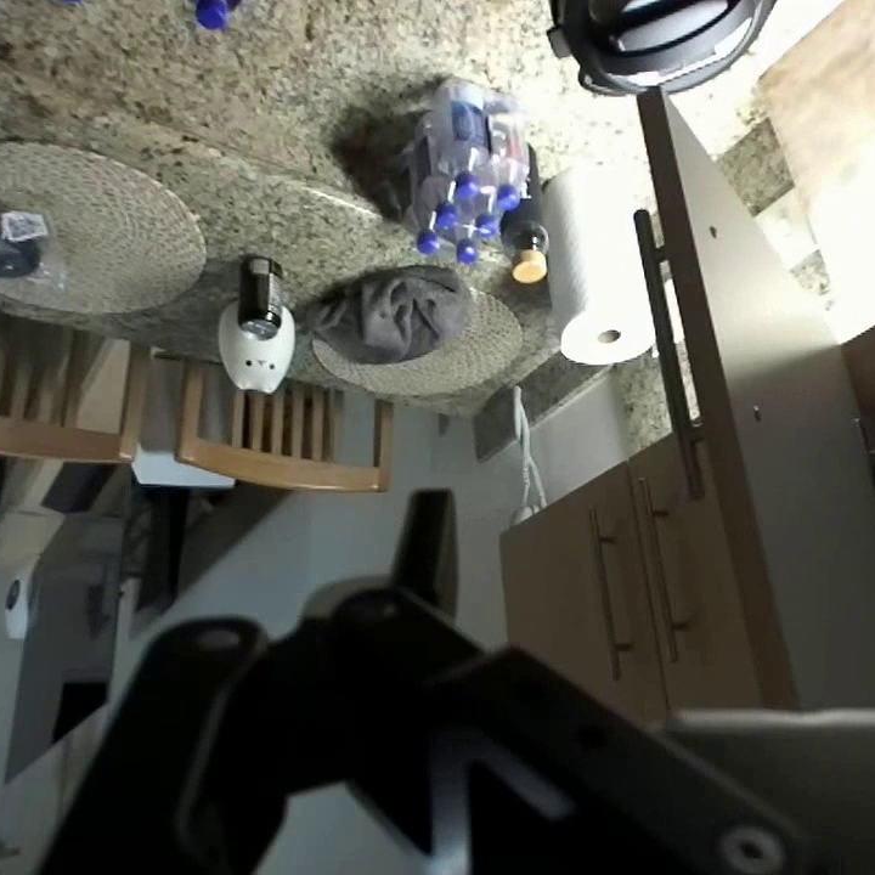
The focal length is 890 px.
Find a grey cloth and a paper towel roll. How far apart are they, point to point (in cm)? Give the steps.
Grey cloth: pixel (398, 314), depth ≈ 145.3 cm
Paper towel roll: pixel (603, 323), depth ≈ 136.8 cm
Difference in the image plane ≈ 33.0 cm
Depth difference = 145.3 - 136.8 = 8.5 cm
Total distance = sqrt(difference in the image plane^2 + depth difference^2) = sqrt(33.0^2 + 8.5^2) = 34.1 cm
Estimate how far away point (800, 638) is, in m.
0.429
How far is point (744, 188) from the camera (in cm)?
140.0
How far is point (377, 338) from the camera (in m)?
1.484
